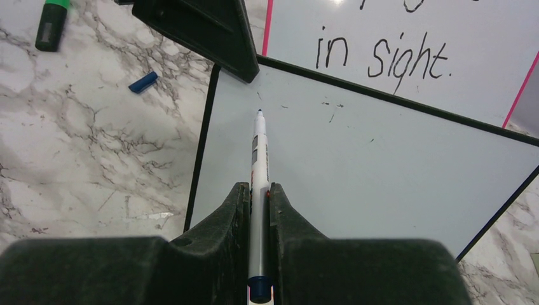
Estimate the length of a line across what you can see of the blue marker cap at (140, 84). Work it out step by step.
Actual size ≈ 4.1 cm
Opposite edges: (131, 91), (156, 74)
Size in the image = √((156 - 131)² + (91 - 74)²) = 30 px
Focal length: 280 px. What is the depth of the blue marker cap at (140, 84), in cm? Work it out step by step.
Depth = focal length · actual size / size in the image = 280 · 4.1 / 30 = 38.3 cm
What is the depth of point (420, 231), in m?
0.281
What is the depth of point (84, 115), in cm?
34.5
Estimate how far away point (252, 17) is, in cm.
49.6
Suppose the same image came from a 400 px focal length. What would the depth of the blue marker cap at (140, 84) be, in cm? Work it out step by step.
Depth = focal length · actual size / size in the image = 400 · 4.1 / 30 = 54.7 cm
